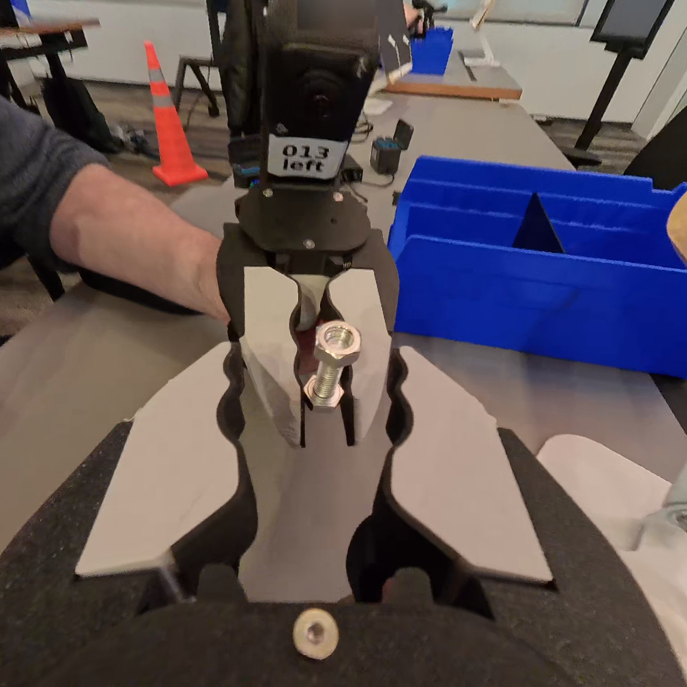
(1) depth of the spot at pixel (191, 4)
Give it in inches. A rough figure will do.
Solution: Estimated at 164 in.
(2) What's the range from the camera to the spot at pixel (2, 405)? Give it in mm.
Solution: The camera is 259 mm from the spot at pixel (2, 405).
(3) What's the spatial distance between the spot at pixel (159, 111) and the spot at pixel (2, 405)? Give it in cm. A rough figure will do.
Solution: 278 cm or so.
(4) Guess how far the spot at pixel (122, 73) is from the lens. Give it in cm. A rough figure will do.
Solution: About 459 cm from the camera.
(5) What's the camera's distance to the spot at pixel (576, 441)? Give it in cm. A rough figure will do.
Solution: Approximately 28 cm.
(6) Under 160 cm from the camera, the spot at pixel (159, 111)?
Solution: No.
